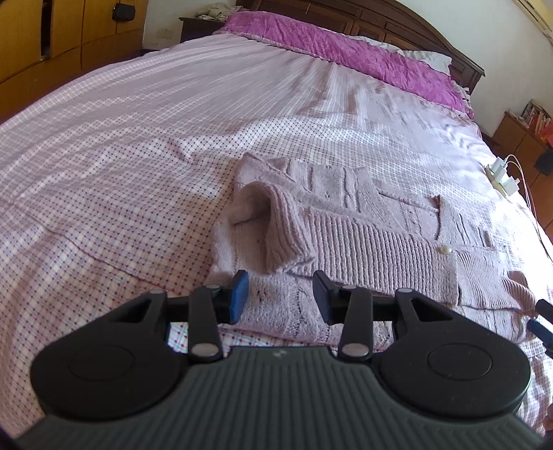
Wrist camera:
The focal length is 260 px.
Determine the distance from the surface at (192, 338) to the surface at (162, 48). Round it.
266 centimetres
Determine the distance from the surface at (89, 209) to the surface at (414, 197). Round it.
44 centimetres
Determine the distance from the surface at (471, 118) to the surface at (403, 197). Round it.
182 centimetres
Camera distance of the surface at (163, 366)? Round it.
5 centimetres
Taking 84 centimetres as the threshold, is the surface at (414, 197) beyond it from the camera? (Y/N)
N
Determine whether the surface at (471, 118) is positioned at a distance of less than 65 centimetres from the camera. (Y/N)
N
